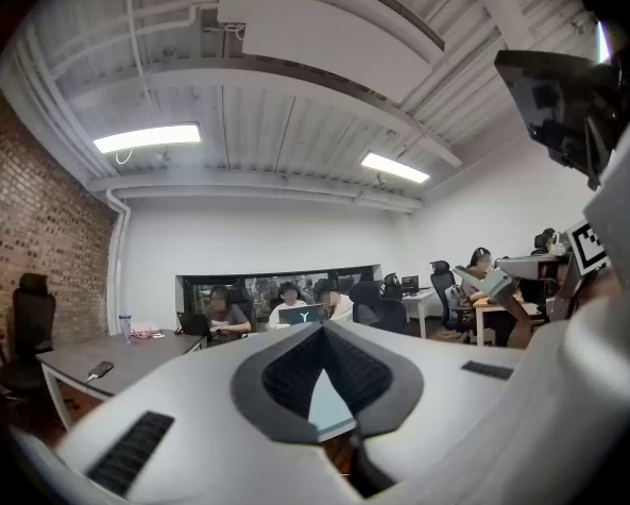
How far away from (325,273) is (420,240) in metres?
2.21

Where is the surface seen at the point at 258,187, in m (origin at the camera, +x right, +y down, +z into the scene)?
(-0.783, -0.905, 2.054)

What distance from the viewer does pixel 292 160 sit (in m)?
2.21

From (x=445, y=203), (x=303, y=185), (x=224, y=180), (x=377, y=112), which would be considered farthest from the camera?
(x=445, y=203)

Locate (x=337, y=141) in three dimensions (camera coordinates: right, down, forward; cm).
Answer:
(32.4, -153.6, 194.5)

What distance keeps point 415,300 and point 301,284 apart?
71.84 inches

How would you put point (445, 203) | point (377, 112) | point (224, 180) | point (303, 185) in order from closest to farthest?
point (377, 112) < point (224, 180) < point (303, 185) < point (445, 203)

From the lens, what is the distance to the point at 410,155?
2165 mm

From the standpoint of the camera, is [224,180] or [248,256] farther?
[248,256]

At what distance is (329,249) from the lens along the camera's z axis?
2903mm

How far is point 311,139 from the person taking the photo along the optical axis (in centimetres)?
188.0

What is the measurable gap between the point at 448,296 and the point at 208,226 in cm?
336.7

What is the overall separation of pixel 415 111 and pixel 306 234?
2447 millimetres

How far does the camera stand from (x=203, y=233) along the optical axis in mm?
2126

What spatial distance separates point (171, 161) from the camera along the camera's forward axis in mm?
1610

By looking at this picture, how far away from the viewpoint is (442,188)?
266.6cm

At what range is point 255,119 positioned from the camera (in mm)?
1443

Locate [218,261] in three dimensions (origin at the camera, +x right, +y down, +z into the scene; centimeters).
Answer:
(-144.3, 13.9, 217.0)

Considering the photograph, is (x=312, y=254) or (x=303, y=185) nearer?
(x=303, y=185)

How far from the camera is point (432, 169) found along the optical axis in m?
2.50

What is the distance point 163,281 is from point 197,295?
0.57 metres

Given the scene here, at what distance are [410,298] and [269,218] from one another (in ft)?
8.39

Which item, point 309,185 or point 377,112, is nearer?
point 377,112
